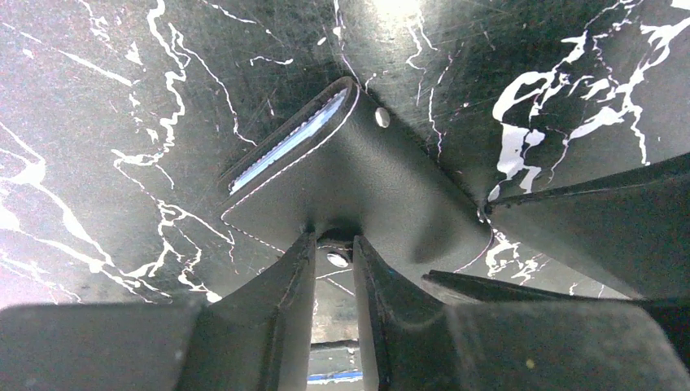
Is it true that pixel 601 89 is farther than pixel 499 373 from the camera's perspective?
Yes

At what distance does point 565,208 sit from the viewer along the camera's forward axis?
129 mm

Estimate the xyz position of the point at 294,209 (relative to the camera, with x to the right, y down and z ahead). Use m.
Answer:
(-0.017, 0.004, 0.132)

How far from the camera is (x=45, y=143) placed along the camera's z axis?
0.125 meters

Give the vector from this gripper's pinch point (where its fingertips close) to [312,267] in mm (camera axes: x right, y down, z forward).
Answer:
(-8, 10, -9)

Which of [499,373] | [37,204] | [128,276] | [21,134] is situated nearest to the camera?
[499,373]

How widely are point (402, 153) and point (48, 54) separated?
0.114 metres

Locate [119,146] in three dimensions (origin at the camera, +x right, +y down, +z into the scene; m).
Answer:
(-0.081, -0.019, 0.128)

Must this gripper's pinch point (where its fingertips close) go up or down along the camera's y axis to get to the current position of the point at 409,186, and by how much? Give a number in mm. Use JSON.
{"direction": "up", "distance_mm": 22}

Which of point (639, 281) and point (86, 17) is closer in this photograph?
point (86, 17)

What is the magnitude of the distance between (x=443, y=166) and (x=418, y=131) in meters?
0.023

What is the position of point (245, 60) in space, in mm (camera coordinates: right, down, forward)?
(-29, -42, 108)

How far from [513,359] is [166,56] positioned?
116 millimetres

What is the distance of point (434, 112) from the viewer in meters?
0.126

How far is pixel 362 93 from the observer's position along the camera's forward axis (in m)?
0.110

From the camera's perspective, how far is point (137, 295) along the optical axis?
0.209 m

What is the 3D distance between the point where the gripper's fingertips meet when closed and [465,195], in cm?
6.3

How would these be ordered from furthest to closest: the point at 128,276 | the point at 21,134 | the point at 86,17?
the point at 128,276 > the point at 21,134 > the point at 86,17

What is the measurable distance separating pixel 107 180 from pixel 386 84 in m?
0.115

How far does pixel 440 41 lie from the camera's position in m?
0.107

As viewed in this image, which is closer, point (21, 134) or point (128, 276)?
point (21, 134)

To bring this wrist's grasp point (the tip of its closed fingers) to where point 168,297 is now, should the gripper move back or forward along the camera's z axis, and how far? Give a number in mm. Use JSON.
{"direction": "forward", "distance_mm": 64}

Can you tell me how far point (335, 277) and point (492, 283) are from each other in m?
0.081

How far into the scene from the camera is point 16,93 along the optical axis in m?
0.110

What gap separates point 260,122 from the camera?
12.5 cm

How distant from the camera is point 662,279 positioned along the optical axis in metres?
0.117

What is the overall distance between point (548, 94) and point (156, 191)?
15.6 cm
